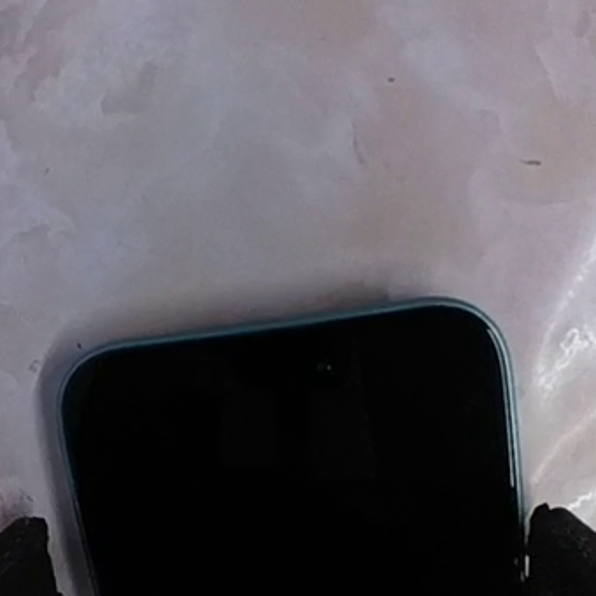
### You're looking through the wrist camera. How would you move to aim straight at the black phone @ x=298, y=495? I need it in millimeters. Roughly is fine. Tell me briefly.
1 millimetre to the right and 10 millimetres up to line up with the black phone @ x=298, y=495.

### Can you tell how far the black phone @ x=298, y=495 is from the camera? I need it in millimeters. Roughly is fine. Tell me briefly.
Depth: 94 millimetres.

